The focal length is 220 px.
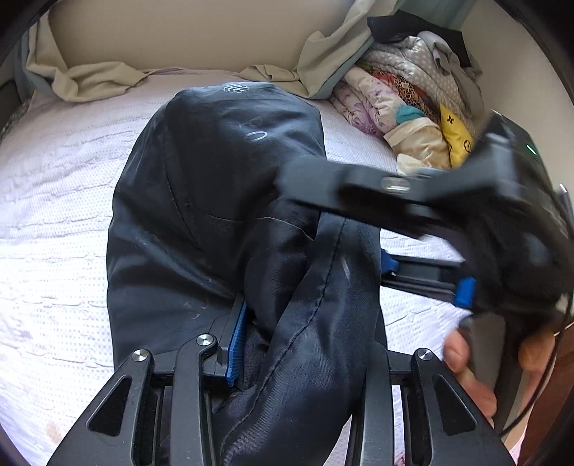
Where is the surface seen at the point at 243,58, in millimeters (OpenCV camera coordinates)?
(-140, -699, 609)

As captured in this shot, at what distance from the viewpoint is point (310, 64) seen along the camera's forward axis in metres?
0.608

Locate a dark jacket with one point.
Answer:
(215, 186)

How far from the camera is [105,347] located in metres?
0.169

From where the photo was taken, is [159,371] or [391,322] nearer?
[159,371]

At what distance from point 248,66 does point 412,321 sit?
92.2 centimetres

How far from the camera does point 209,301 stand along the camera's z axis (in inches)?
4.39

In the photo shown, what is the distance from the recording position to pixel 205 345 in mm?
74

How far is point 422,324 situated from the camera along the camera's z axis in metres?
0.294

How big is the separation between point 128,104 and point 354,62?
0.726 m

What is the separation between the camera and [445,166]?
1.700ft

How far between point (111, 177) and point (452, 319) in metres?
0.680

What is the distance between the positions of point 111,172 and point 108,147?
0.287ft

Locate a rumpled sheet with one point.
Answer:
(90,75)

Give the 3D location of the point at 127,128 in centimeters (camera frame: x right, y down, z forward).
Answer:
(-33.6, -25.3, 34.9)

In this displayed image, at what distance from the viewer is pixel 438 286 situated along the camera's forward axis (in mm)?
102

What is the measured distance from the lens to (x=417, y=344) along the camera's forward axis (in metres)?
0.274

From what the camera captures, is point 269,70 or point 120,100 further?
point 269,70

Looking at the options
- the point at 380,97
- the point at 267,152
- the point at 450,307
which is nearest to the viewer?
the point at 267,152
